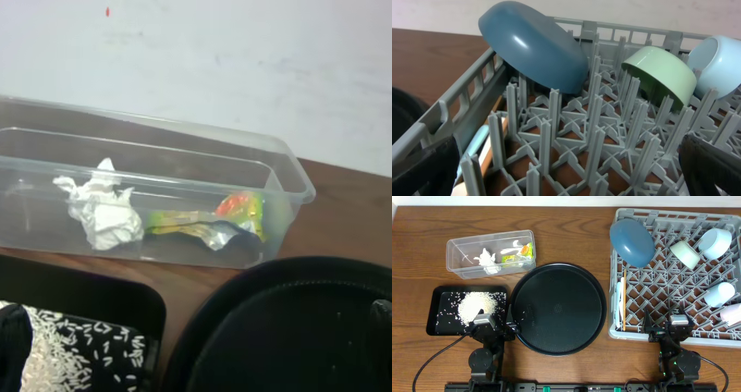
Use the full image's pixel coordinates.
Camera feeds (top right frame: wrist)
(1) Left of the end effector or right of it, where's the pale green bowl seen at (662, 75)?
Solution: right
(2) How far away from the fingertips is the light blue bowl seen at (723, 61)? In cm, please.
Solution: 34.7 cm
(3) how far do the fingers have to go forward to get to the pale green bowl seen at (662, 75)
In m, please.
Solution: 0.197 m
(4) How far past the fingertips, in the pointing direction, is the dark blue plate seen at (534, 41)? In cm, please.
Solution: 20.3 cm
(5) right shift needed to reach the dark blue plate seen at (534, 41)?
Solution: no
